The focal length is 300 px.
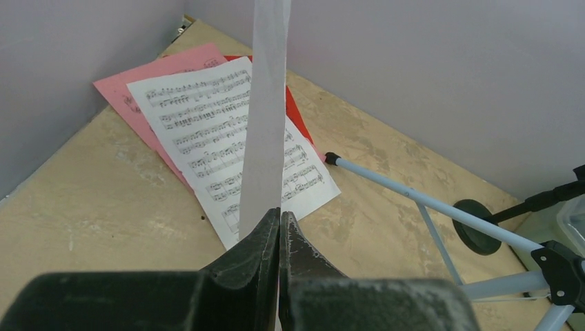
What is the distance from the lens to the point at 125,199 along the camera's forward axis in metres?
0.355

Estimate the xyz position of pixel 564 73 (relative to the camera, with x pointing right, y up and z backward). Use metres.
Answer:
(0.426, 0.148, -0.468)

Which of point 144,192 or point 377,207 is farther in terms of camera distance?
point 377,207

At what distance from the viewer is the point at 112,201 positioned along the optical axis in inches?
13.73

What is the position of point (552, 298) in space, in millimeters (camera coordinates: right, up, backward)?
(241, -124, -277)

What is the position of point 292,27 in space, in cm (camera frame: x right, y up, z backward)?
(-0.6, 25.0, -53.0)

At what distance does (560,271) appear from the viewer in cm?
27.7

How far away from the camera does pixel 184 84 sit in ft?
1.529

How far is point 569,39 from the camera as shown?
0.434 meters

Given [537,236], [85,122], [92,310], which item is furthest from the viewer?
[537,236]

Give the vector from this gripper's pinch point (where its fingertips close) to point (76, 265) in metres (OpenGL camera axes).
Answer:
(-0.221, -0.078, -0.157)

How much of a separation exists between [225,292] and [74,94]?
436mm

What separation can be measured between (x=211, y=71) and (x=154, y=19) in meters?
0.114

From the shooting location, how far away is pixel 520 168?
62.0cm

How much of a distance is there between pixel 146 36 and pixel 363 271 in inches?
19.46

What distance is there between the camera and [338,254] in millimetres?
432

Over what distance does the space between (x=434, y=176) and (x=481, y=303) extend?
23.7cm

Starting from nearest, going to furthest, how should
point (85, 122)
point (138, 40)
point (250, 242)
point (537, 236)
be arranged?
point (250, 242) < point (85, 122) < point (138, 40) < point (537, 236)

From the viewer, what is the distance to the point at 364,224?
1.561 ft

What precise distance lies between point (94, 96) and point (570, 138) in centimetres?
80.0

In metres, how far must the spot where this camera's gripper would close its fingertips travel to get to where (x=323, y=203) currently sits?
0.318

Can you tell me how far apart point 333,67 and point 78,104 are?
413 millimetres

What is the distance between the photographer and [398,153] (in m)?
0.594

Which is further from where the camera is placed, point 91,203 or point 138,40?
point 138,40

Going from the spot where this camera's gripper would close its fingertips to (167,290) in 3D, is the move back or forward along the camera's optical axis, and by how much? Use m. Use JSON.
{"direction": "back", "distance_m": 0.117}

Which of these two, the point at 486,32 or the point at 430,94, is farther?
the point at 430,94

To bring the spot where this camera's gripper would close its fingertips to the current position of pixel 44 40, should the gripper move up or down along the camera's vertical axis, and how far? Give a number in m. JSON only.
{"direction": "up", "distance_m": 0.149}
